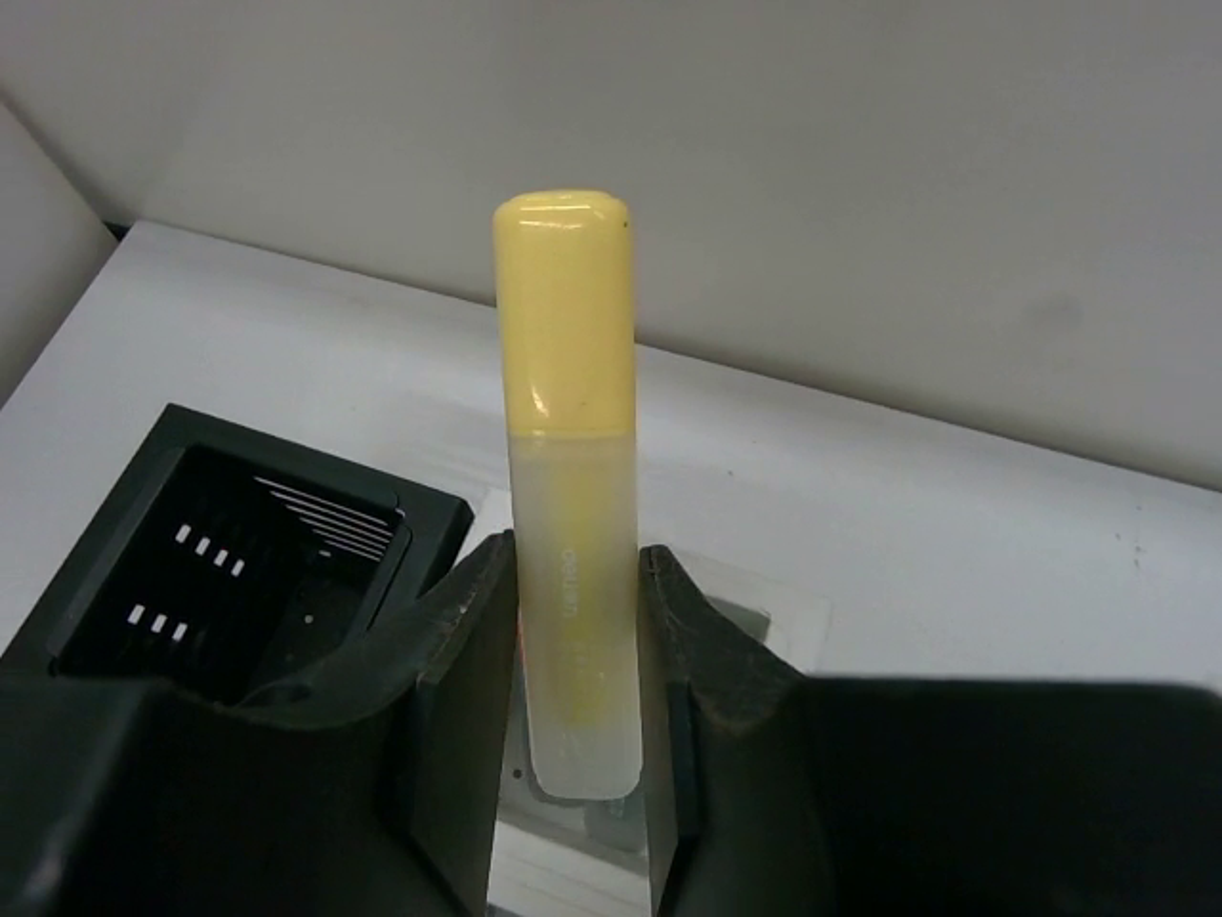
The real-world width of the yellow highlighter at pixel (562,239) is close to 22 mm.
